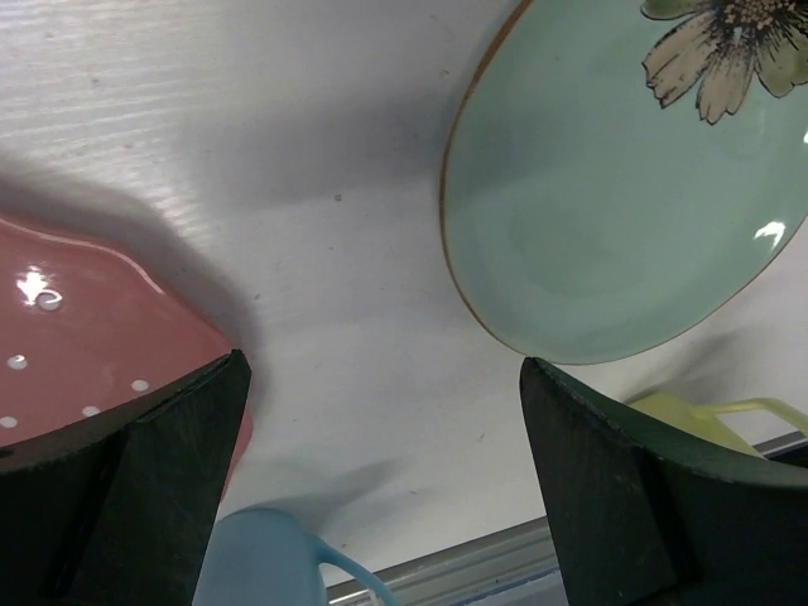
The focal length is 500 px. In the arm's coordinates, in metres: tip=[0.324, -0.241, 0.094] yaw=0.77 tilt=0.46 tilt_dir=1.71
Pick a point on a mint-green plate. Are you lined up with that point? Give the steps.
Mint-green plate: pixel (624, 183)
Going straight down, the gripper lands at: (338, 257)
Error right in the image ≈ 0.138 m
Error up in the image ≈ 0.025 m
Image right, in the arm's axes = (cos(yaw), sin(yaw)) = (cos(0.77), sin(0.77)) = (0.718, 0.696)
Image up, in the arm's axes = (-sin(yaw), cos(yaw)) = (-0.696, 0.718)
Move = error right × image right + error up × image up = 0.138 × (0.718, 0.696) + 0.025 × (-0.696, 0.718) = (0.082, 0.114) m
New position = tip + move = (0.324, -0.241) + (0.082, 0.114) = (0.406, -0.127) m
Length of the move = √(0.082² + 0.114²) = 0.140 m
Lined up (within 0.02 m)? 0.140 ≥ 0.02, so no
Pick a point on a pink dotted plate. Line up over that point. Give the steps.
Pink dotted plate: pixel (96, 337)
Going straight down, the gripper lands at: (338, 257)
Error right in the image ≈ -0.102 m
Error up in the image ≈ -0.021 m
Image right, in the arm's axes = (cos(yaw), sin(yaw)) = (cos(0.77), sin(0.77)) = (0.718, 0.696)
Image up, in the arm's axes = (-sin(yaw), cos(yaw)) = (-0.696, 0.718)
Move = error right × image right + error up × image up = -0.102 × (0.718, 0.696) + (-0.021) × (-0.696, 0.718) = (-0.059, -0.086) m
New position = tip + move = (0.324, -0.241) + (-0.059, -0.086) = (0.265, -0.327) m
Length of the move = √((-0.059)² + (-0.086)²) = 0.104 m
Already lined up (within 0.02 m)? 0.104 ≥ 0.02, so no
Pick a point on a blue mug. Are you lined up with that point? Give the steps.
Blue mug: pixel (261, 558)
Going straight down, the gripper lands at: (338, 257)
Error right in the image ≈ -0.053 m
Error up in the image ≈ -0.156 m
Image right, in the arm's axes = (cos(yaw), sin(yaw)) = (cos(0.77), sin(0.77)) = (0.718, 0.696)
Image up, in the arm's axes = (-sin(yaw), cos(yaw)) = (-0.696, 0.718)
Move = error right × image right + error up × image up = -0.053 × (0.718, 0.696) + (-0.156) × (-0.696, 0.718) = (0.071, -0.149) m
New position = tip + move = (0.324, -0.241) + (0.071, -0.149) = (0.395, -0.390) m
Length of the move = √(0.071² + (-0.149)²) = 0.165 m
Lined up (within 0.02 m)? 0.165 ≥ 0.02, so no
